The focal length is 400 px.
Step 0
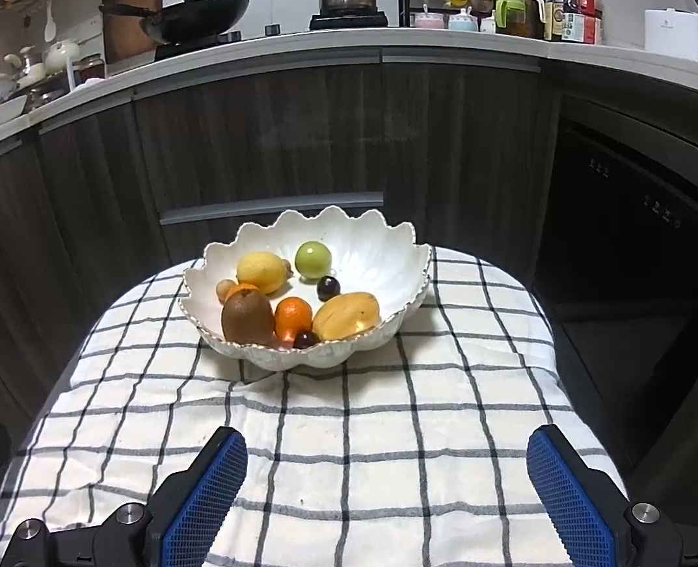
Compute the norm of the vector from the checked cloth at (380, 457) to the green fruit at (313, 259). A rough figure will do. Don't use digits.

Twenty-seven centimetres

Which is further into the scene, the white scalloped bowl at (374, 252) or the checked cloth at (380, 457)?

The white scalloped bowl

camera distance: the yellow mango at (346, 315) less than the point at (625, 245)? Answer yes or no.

Yes

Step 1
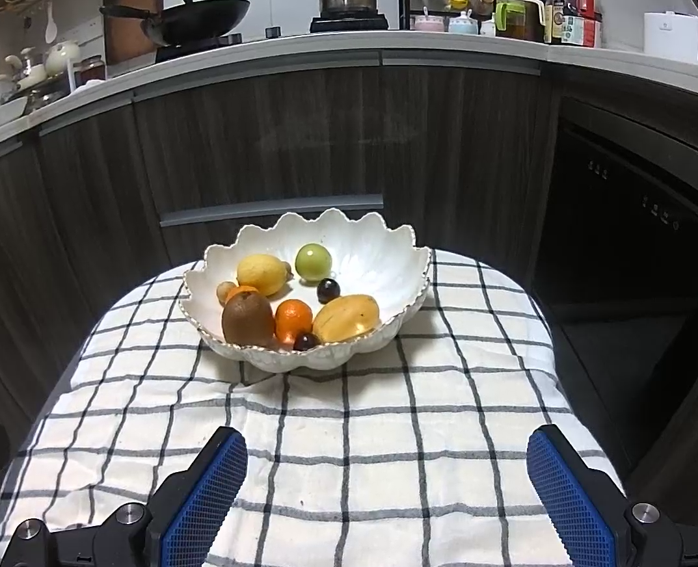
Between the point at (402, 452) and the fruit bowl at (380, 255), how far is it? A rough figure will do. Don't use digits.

Twenty-seven centimetres

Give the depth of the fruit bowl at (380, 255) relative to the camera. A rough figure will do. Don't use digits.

Fifty-two centimetres

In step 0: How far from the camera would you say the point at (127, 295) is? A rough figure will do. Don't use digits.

Fifty-five centimetres

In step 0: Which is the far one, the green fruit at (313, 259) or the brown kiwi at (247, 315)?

The green fruit

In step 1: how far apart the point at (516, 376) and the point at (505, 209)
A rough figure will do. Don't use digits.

Sixty-seven centimetres

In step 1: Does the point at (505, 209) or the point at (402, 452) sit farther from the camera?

The point at (505, 209)

